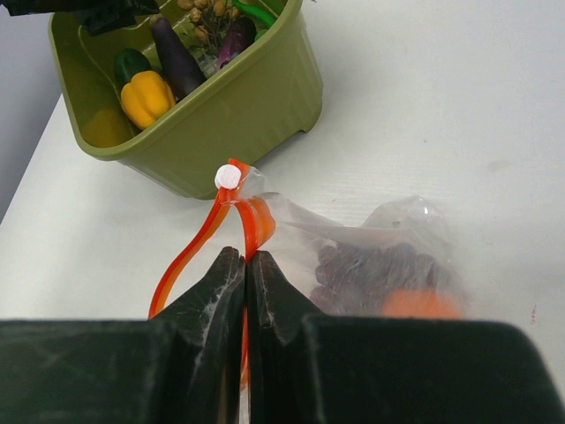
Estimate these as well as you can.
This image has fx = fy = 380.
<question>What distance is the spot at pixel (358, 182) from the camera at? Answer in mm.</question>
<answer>432</answer>
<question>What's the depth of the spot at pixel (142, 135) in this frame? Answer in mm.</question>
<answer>340</answer>
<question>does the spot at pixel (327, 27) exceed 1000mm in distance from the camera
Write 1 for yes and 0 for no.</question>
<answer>0</answer>
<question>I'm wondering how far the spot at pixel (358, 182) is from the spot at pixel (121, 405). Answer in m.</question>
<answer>0.415</answer>
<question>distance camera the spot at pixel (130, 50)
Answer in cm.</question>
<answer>57.7</answer>
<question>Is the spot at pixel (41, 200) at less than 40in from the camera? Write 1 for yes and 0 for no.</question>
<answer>1</answer>
